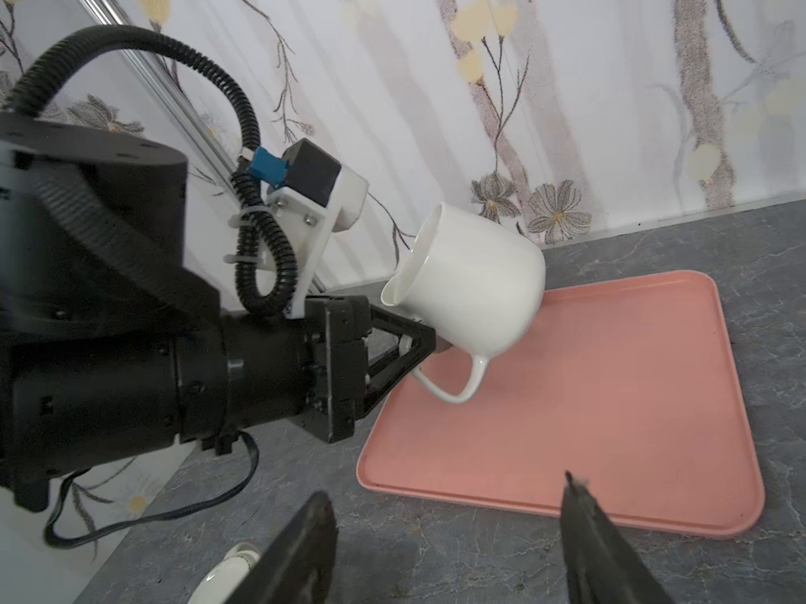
Between the pink tray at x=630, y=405 and the white mug, which lies closer to the gripper fingers?
a: the pink tray
b: the white mug
b
